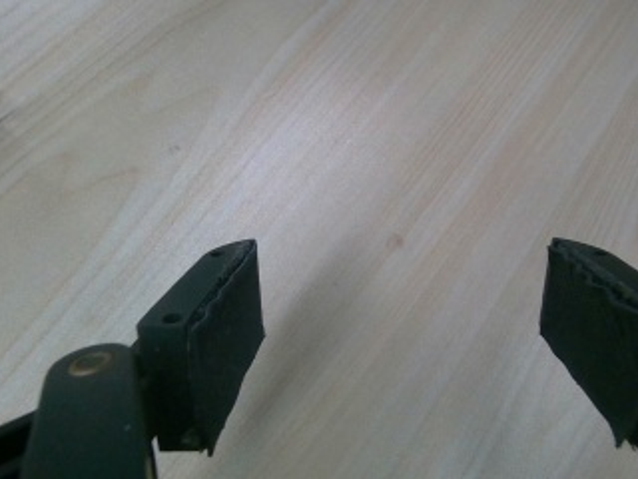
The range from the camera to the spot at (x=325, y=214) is 0.156 m.
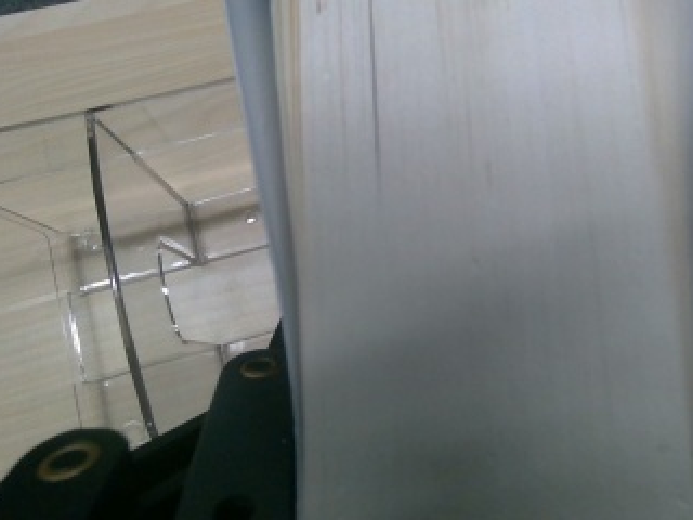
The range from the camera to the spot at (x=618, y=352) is 0.057 m.
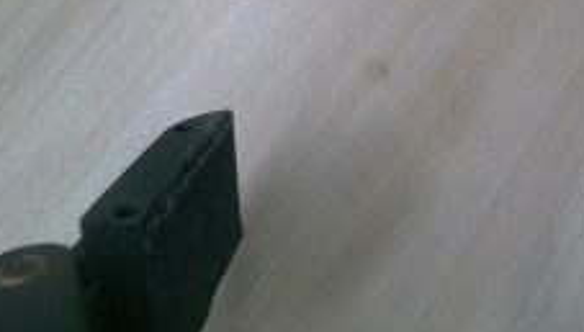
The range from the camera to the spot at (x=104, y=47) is 0.136 m.
